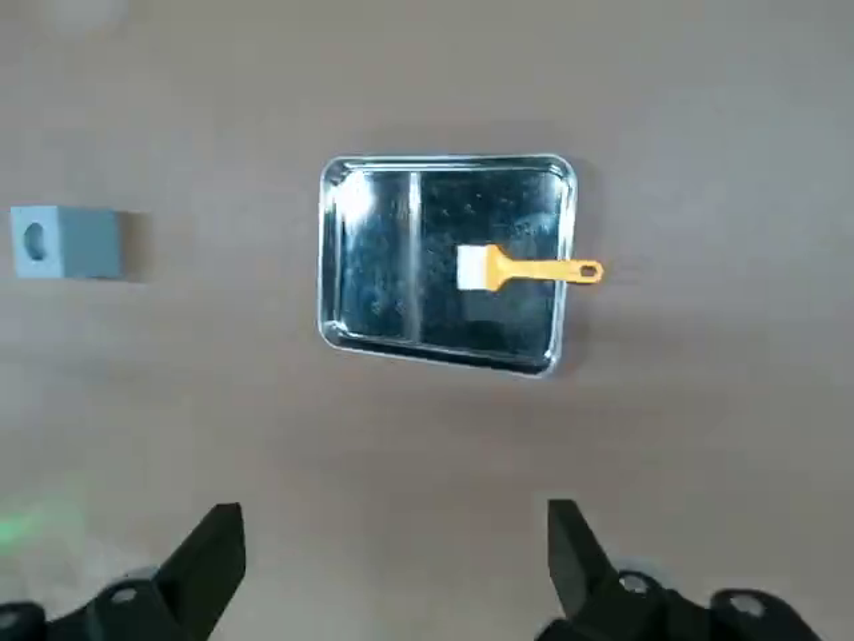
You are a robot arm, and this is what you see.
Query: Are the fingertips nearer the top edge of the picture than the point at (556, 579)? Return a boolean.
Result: True.
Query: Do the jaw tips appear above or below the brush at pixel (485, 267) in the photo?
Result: Below.
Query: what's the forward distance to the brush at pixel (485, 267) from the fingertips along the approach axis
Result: 36.2 centimeters.
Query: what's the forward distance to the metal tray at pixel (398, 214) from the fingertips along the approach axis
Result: 40.2 centimeters.
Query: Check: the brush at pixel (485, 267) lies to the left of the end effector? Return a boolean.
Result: False
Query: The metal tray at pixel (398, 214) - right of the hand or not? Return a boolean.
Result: False
